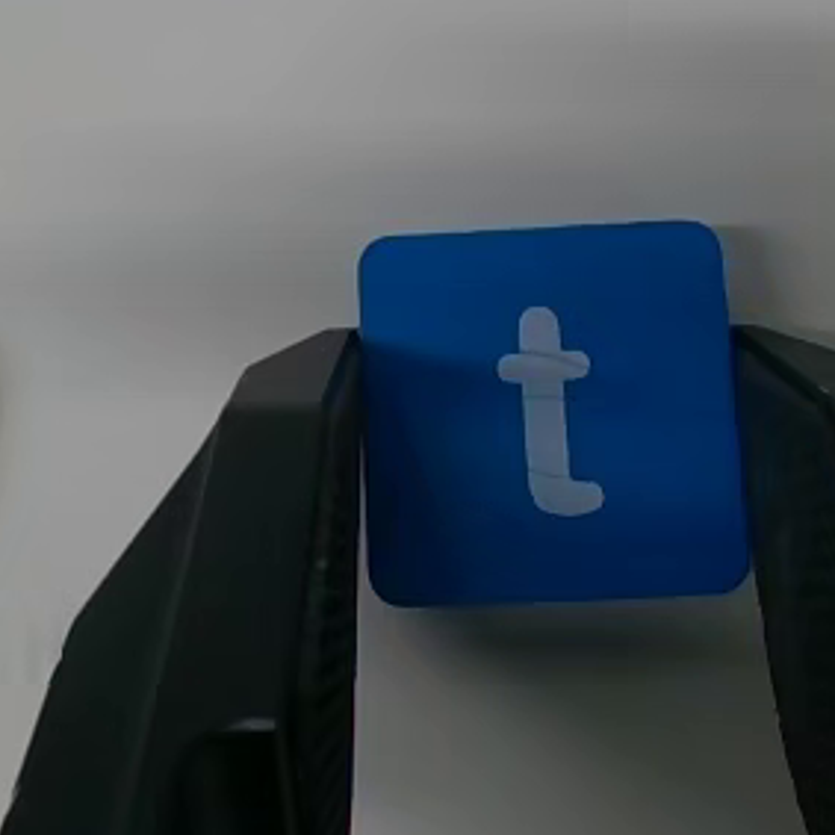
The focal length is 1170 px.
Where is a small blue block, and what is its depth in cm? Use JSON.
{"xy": [547, 370], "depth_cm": 9.5}
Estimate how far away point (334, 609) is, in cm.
7.2
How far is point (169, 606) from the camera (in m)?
0.064
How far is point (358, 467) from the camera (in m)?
0.089
